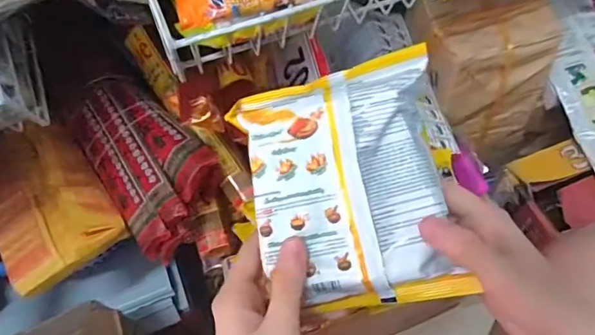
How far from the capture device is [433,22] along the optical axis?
2.074 ft

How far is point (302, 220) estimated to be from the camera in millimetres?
289

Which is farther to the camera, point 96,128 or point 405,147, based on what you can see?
point 96,128

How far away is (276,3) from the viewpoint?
0.430 meters

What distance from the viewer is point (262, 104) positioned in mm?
302

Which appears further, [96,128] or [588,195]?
[588,195]

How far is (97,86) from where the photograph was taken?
2.020 ft

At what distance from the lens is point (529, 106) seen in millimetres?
716

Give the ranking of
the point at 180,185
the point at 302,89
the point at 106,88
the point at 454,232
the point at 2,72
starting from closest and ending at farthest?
1. the point at 454,232
2. the point at 302,89
3. the point at 2,72
4. the point at 180,185
5. the point at 106,88

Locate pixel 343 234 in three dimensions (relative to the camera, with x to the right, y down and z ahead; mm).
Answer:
(27, 39, 285)

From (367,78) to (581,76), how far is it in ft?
1.710

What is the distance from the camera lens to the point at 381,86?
0.285 m

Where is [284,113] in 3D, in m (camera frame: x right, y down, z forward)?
(-0.008, -0.033, 0.293)

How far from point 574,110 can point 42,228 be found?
2.356 ft

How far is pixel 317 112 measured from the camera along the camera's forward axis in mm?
289

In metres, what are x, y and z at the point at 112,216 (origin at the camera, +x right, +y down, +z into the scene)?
(-0.230, 0.061, 0.600)

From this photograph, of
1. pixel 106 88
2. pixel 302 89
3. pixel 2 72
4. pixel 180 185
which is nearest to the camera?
pixel 302 89

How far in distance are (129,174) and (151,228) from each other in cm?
6.9

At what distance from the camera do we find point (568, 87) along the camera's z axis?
2.221 ft

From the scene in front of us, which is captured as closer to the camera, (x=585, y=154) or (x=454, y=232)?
(x=454, y=232)

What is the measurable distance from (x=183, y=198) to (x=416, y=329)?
585mm

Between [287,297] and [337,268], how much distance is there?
34 mm

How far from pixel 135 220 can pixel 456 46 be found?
1.458 ft
